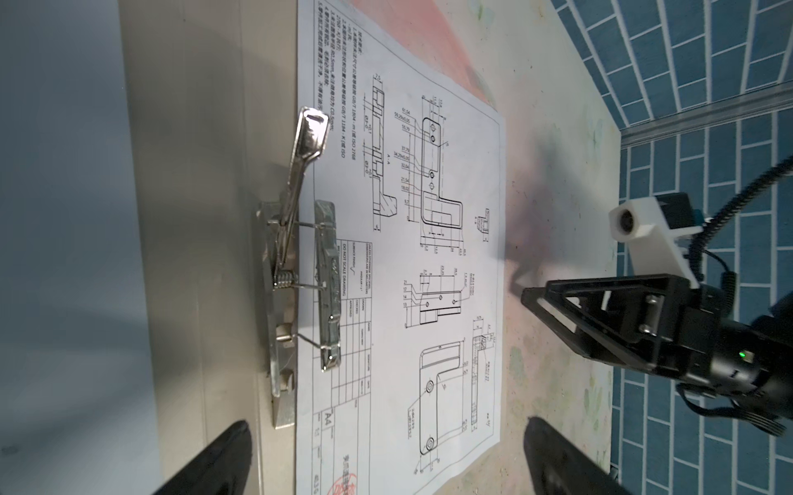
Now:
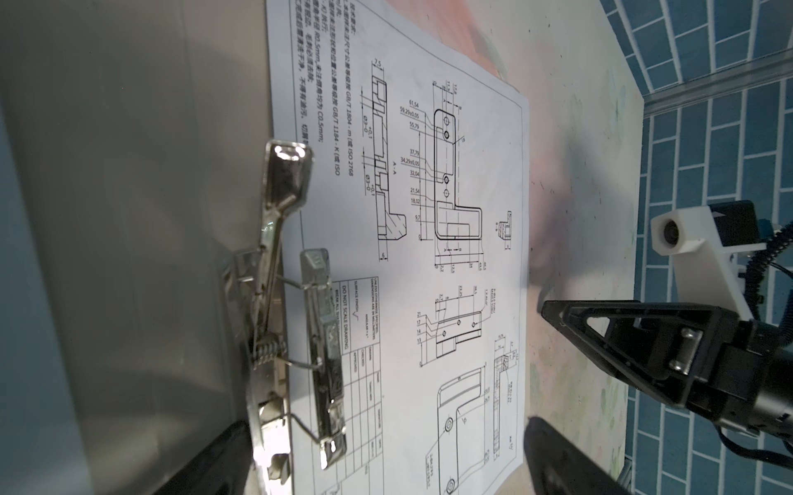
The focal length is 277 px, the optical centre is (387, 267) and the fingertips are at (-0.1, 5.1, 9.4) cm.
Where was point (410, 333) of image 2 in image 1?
[397, 296]
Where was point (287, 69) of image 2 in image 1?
[309, 74]
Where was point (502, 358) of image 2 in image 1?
[480, 338]
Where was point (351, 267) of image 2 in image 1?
[350, 231]
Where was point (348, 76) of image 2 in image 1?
[355, 84]
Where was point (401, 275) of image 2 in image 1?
[391, 246]
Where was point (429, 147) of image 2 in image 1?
[417, 146]
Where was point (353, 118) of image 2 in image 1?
[357, 116]
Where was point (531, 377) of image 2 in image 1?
[512, 360]
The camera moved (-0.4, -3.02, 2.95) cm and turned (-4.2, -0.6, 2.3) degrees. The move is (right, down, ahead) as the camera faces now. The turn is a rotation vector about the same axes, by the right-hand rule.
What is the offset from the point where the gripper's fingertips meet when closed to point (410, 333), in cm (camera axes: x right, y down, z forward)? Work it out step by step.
Same point in image 1: (397, 296)
Lens distortion: small
Without the rotation = (397, 296) rotated by (4.2, 0.6, -2.3) degrees = (401, 275)
Shift in y = 275 - 333 = -58 px
Pixels from centre = 275 - 267 = 8 px
Depth = (focal length · move down - pixels from centre · move ahead) / shift = (277 · (-3.02) - 8 · 2.95) / (-58) = (-836.54 - 23.6) / (-58) = -860.14 / (-58) = 14.8 cm
Right of the camera ≈ 1.3 cm
Down from the camera ≈ 3.3 cm
Offset = (right, down, depth) - fingertips = (1.3, 3.3, 14.8) - (-0.1, 5.1, 9.4) = (1.4, -1.8, 5.4) cm
Would the fingertips close on that exact spot? no
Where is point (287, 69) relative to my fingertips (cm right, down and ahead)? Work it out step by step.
Same point in image 1: (309, 74)
Lens distortion: small, but non-square pixels can throw off triangulation
Estimated depth ≈ 10.7 cm
Right of the camera ≈ -3.9 cm
Down from the camera ≈ -7.2 cm
Offset = (right, down, depth) - fingertips = (-3.9, -7.2, 10.7) - (-0.1, 5.1, 9.4) = (-3.8, -12.3, 1.3) cm
Would the fingertips close on that exact spot? no
